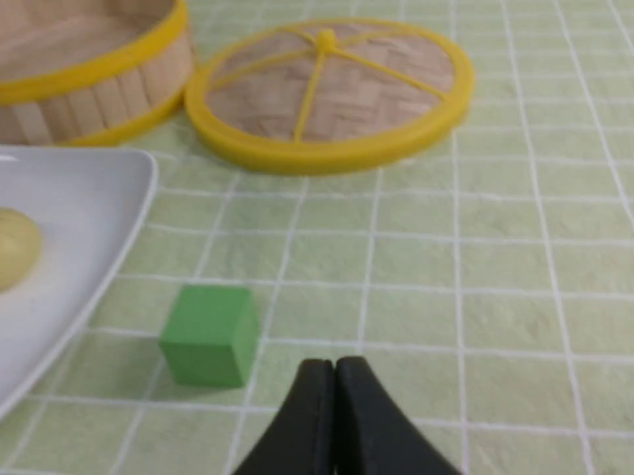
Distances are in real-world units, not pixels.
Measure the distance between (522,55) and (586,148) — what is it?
0.14 metres

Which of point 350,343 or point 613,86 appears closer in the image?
point 350,343

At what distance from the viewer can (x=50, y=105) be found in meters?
0.41

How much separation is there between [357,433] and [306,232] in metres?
0.28

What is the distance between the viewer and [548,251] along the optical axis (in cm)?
33.3

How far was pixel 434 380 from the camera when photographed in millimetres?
276

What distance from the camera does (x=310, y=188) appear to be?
1.294 feet

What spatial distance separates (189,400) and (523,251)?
19.6cm

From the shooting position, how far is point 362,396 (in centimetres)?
9.6

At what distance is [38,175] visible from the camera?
0.41m

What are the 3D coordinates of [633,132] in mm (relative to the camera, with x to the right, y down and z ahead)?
(214, -71, 412)

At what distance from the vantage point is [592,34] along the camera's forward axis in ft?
1.72

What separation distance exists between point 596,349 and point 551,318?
0.99 inches

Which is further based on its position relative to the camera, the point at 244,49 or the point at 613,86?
the point at 244,49

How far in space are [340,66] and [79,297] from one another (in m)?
0.25

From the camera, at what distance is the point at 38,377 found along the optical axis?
0.29 metres

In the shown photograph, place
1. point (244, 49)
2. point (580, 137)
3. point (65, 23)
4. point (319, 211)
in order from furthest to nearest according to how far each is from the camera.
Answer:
point (65, 23)
point (244, 49)
point (580, 137)
point (319, 211)

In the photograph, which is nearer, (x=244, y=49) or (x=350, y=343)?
(x=350, y=343)

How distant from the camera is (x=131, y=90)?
0.44m

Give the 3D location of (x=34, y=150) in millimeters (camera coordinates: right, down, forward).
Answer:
(-196, -61, 416)

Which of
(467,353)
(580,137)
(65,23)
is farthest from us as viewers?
(65,23)

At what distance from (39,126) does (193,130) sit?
0.11 metres

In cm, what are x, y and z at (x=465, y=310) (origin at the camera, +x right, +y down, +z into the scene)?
(7.6, 3.7, 30.7)
